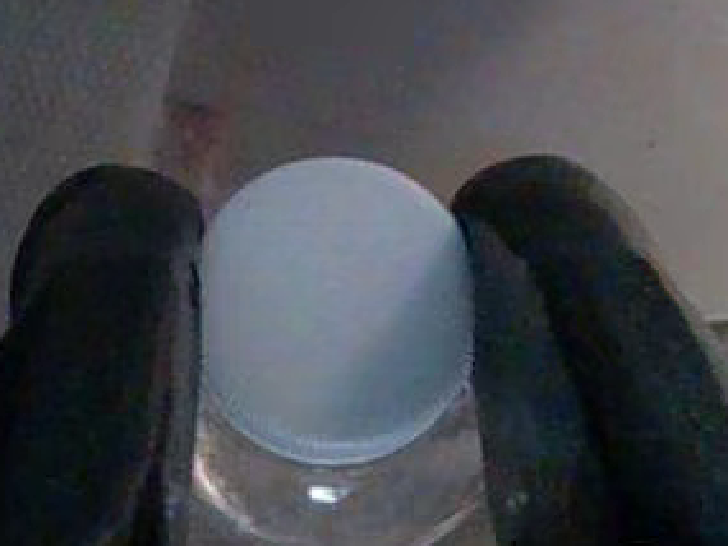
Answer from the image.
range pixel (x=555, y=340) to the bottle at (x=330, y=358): 1.0 inches
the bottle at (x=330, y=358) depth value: 3.8 inches
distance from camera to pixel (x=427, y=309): 3.9 inches
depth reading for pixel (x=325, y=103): 25.2 inches
